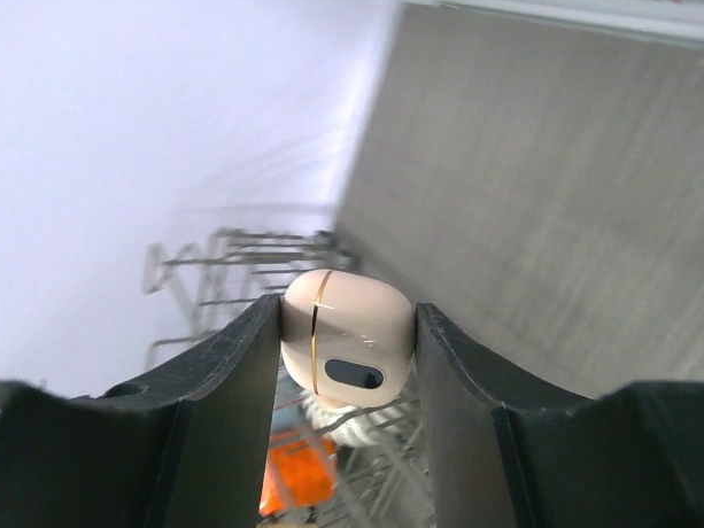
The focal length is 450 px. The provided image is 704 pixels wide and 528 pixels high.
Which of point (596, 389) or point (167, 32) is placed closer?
point (596, 389)

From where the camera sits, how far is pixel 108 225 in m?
0.48

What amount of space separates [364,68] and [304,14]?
101 mm

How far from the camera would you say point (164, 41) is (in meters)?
0.42

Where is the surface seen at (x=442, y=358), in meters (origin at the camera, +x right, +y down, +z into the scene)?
(0.020, 0.021, 0.100)

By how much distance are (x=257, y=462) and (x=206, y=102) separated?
43.7cm

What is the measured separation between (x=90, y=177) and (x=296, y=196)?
0.24 metres

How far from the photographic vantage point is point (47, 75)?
38.3 cm

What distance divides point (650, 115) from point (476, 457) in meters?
0.35

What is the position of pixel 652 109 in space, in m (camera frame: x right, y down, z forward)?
(0.221, -0.113, 0.323)

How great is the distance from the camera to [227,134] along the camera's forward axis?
49.7 cm

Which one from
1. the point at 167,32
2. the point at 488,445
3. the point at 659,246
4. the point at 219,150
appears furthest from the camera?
the point at 219,150

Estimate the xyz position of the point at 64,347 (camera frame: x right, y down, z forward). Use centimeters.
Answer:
(-33.2, 9.6, 51.9)

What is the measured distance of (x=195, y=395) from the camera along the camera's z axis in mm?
73

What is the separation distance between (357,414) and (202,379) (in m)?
0.32

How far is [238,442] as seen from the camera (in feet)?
0.30

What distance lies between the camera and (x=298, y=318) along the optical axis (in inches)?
5.24

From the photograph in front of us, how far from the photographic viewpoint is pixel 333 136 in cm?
57.3

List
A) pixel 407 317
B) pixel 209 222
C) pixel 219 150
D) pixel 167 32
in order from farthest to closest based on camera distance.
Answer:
pixel 209 222 → pixel 219 150 → pixel 167 32 → pixel 407 317

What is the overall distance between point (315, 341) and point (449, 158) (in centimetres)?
37.5

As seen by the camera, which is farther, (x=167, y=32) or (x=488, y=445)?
(x=167, y=32)

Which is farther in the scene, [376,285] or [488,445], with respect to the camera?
[376,285]

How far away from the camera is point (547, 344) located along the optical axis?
387 millimetres
